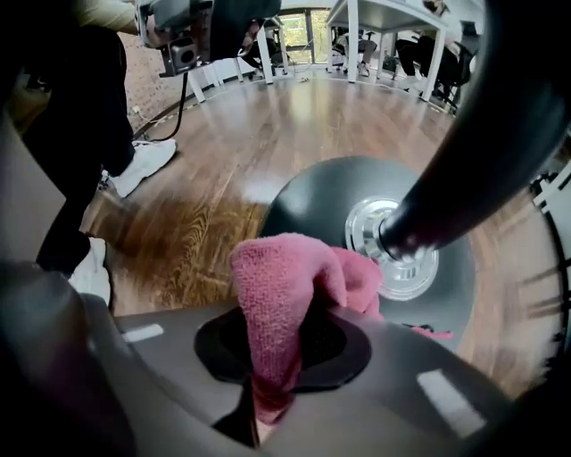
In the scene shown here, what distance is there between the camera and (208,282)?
0.466 feet

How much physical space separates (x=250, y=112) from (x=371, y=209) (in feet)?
1.724

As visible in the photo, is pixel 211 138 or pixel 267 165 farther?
pixel 211 138

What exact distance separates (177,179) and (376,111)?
64.7 cm

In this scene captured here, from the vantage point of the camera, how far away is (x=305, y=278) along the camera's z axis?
0.072 m

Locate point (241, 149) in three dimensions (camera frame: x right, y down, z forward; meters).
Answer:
(-0.100, -0.167, 0.271)

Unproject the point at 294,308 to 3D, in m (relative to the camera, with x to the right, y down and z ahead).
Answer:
(0.005, 0.047, 0.069)

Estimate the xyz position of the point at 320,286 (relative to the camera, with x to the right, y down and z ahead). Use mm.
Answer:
(20, 36, 74)

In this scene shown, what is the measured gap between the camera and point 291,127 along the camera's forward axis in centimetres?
29.7

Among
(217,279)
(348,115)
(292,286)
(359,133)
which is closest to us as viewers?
(292,286)

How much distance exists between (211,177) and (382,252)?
11.57 inches

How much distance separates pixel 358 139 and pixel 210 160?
1.096ft

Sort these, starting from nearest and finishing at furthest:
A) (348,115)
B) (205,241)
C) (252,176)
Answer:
(205,241)
(252,176)
(348,115)

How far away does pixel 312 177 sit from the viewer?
17.2 cm

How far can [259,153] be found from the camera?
0.251m

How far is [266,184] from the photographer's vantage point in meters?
0.205

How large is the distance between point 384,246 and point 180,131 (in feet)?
2.673

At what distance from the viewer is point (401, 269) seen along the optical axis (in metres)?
0.097

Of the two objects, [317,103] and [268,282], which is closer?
[268,282]

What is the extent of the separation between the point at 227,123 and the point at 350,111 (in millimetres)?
407

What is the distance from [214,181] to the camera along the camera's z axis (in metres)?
0.230

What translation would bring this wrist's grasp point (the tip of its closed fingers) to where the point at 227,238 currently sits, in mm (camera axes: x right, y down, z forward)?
(-69, -34, 61)

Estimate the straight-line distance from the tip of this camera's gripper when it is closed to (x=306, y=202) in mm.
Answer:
97

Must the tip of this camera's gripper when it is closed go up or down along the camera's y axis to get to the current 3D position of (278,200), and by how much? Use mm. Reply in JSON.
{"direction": "up", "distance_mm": 82}

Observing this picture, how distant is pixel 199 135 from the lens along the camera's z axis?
1.237ft

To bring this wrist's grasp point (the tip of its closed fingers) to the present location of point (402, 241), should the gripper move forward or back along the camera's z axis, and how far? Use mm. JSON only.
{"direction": "back", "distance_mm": 23}
